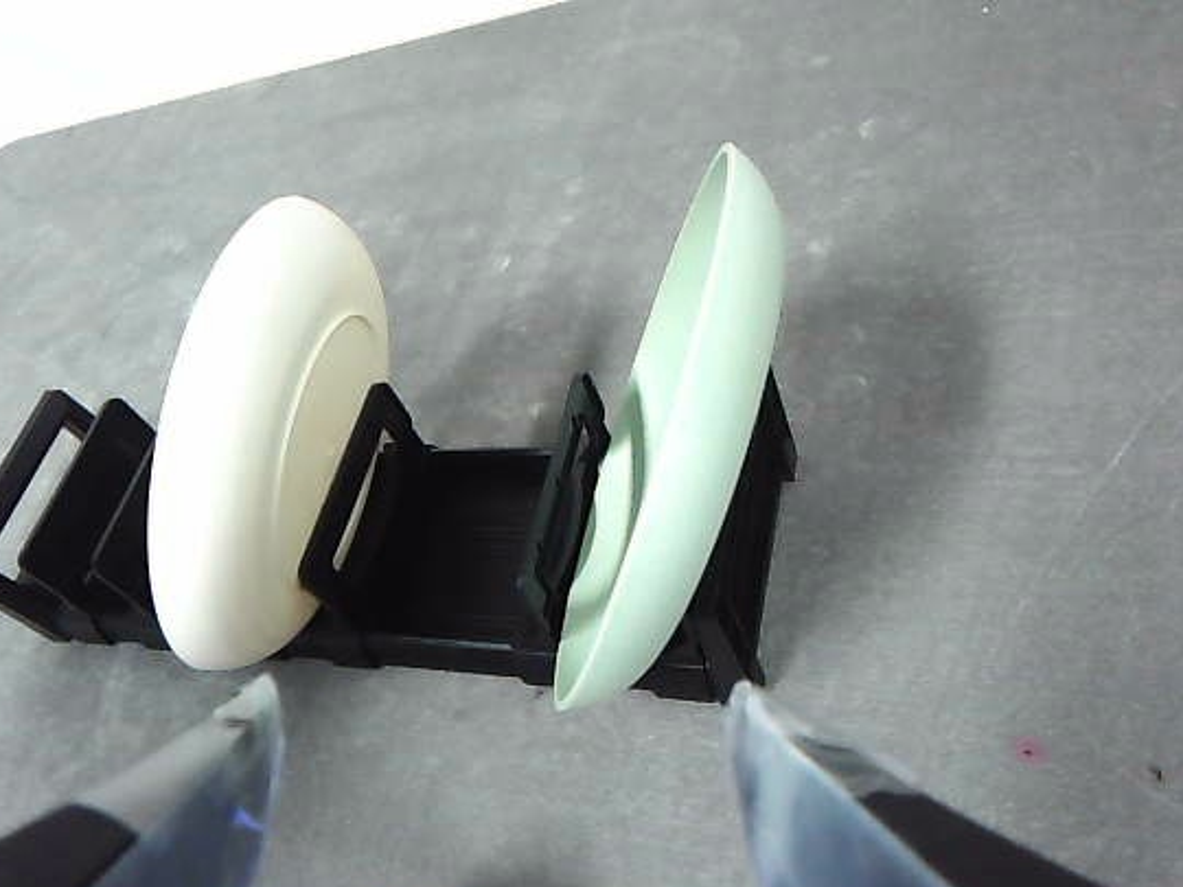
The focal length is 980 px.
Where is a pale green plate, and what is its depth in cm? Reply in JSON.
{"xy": [682, 428], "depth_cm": 26.0}
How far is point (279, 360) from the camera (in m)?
0.34
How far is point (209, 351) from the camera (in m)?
0.32
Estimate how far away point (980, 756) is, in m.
0.34
